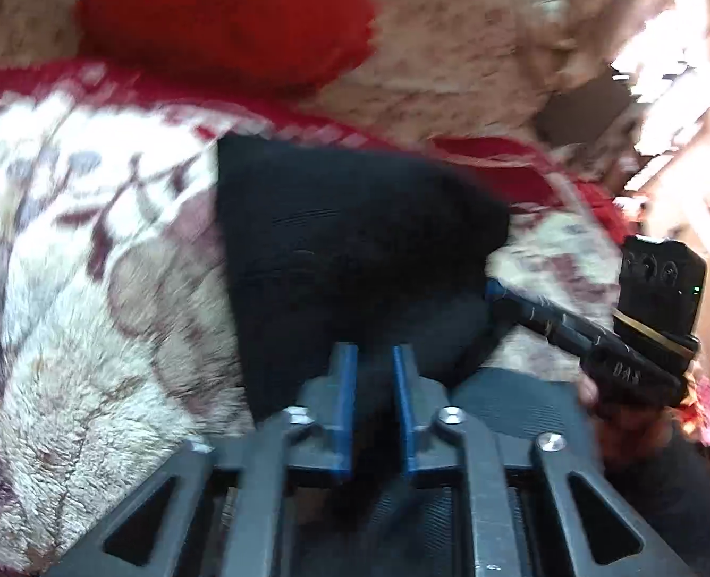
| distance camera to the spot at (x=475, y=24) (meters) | 0.526 |
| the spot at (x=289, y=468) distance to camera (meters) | 0.065 |
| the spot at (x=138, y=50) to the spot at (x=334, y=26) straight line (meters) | 0.249 |
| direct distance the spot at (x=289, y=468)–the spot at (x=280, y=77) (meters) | 0.438 |
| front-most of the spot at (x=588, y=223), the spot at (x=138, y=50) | spot at (x=138, y=50) |
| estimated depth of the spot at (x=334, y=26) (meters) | 0.327 |
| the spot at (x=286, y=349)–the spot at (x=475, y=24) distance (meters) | 0.798 |
